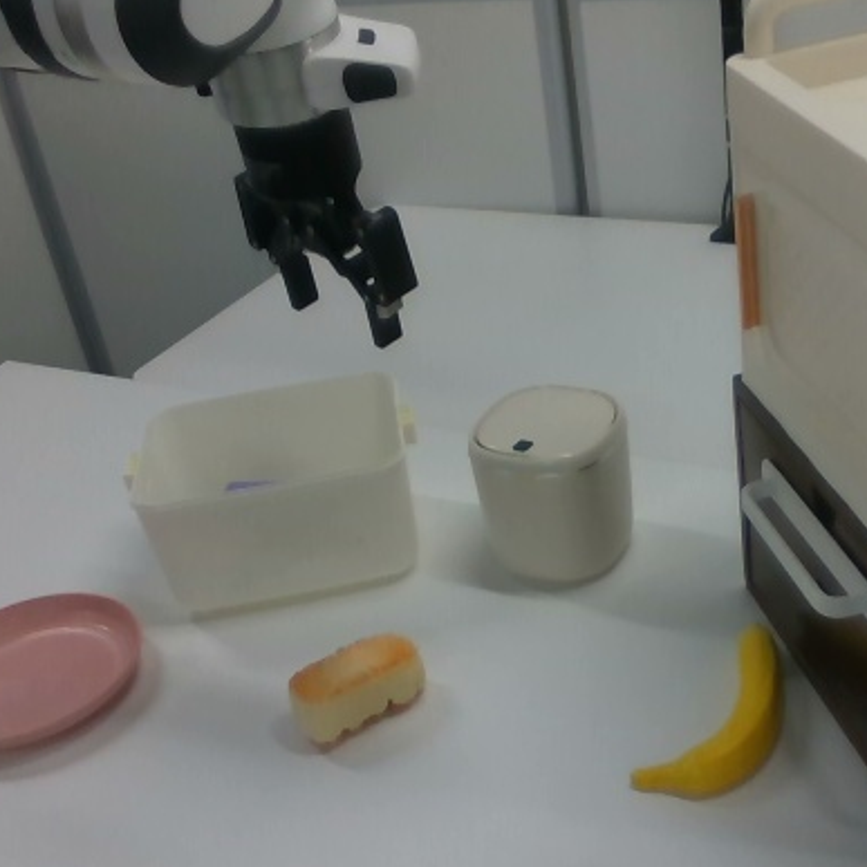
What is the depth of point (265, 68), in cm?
80.8
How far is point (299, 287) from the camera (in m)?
0.988
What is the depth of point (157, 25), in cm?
70.7
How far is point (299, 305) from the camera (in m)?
0.994
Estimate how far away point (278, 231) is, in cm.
93.4
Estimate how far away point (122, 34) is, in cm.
70.6
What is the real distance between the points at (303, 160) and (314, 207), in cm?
4.6
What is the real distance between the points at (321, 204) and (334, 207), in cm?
1.2
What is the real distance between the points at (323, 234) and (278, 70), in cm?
12.0
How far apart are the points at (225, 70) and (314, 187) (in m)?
0.090
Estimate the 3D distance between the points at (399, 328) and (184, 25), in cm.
27.4
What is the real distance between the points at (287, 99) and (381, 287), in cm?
13.3
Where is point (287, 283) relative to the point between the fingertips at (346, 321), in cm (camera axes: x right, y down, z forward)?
-4.3, -2.8, 0.4
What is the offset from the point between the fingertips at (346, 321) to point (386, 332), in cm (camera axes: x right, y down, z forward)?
3.4, 1.4, -4.2
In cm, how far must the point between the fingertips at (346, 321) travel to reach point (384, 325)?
5.7
